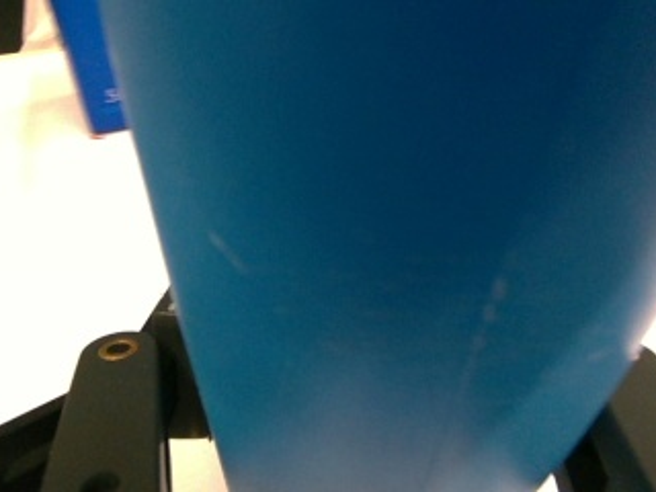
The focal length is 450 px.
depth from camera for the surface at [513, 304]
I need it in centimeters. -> Measured from the camera, the surface at [513, 304] is 4.7 centimeters away.
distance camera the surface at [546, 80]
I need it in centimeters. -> Measured from the camera, the surface at [546, 80] is 3.4 centimeters away.
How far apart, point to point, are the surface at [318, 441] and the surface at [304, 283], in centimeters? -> From the surface at [318, 441] to the surface at [304, 283] it is 2.9 centimeters.
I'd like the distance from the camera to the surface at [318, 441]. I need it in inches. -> From the viewpoint of this photo, the surface at [318, 441] is 2.5 inches away.
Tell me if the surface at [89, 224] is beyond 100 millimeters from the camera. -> yes
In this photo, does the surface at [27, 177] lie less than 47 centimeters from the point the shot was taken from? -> yes
